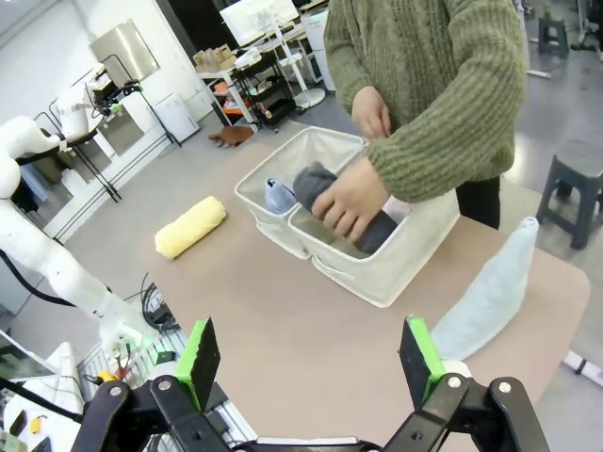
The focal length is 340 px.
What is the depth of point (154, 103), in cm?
402.0
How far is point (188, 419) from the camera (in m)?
0.081
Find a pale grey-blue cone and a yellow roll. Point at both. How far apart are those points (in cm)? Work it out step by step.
Pale grey-blue cone: pixel (489, 294), depth ≈ 42.7 cm
Yellow roll: pixel (189, 228), depth ≈ 94.2 cm
Difference in the image plane ≈ 59.4 cm
Depth difference = 94.2 - 42.7 = 51.5 cm
Distance = sqrt(difference in the image plane^2 + depth difference^2) = sqrt(59.4^2 + 51.5^2) = 78.6 cm
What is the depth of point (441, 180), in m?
0.429
